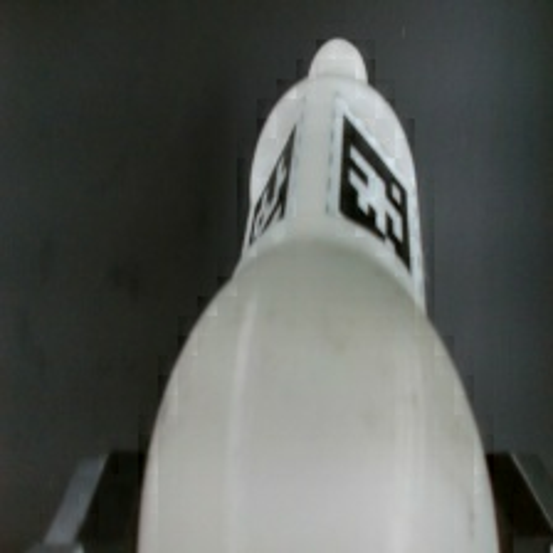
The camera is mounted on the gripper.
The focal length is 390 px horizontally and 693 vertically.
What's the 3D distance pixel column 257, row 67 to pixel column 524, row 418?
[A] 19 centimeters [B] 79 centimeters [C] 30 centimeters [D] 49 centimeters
A
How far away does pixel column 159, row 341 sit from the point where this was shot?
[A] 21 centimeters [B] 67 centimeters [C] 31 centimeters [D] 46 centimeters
A
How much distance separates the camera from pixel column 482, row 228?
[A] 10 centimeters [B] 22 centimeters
B
